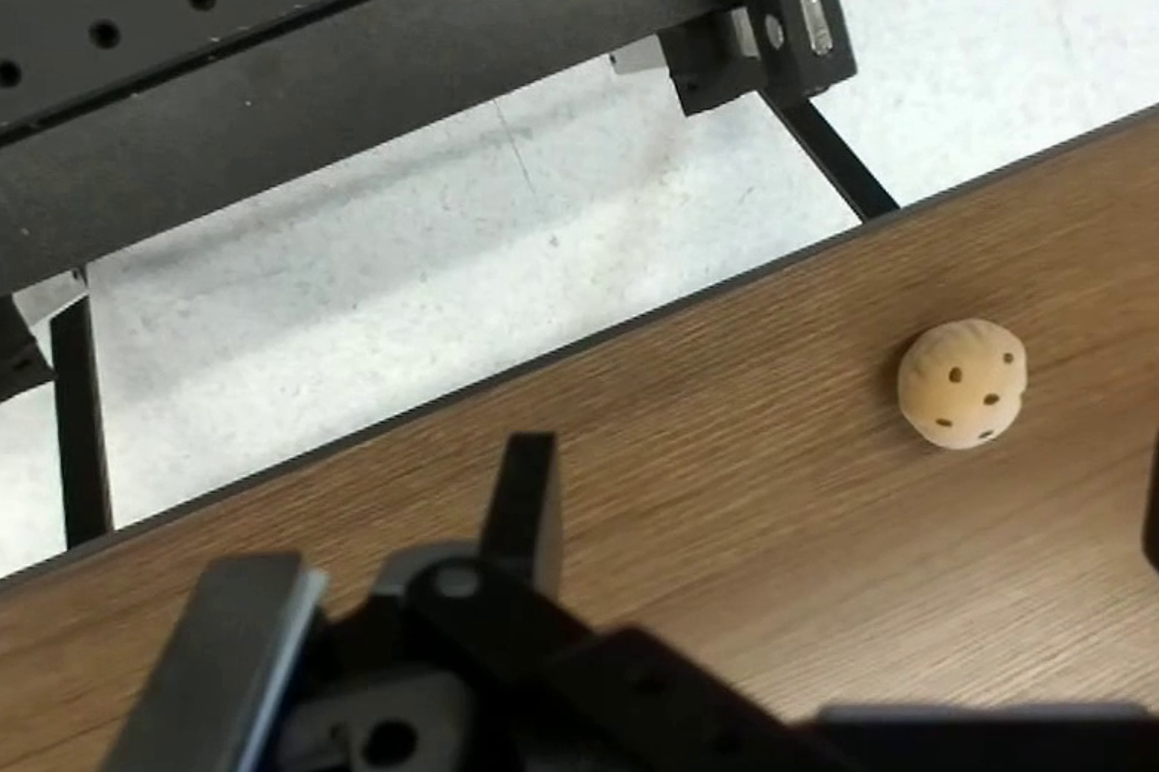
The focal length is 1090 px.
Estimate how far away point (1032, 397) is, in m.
0.45
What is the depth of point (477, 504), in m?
0.41
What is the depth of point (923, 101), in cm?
120.4
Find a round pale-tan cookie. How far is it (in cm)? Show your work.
Location: (963, 364)
Edge pixels: (898, 384), (1026, 384)
Span in pixels = 1026 - 898 = 128 px
True span ≈ 4.8 cm
Distance = focal length * true span / span in pixels = 1090 * 4.8 / 128 = 40.9 cm
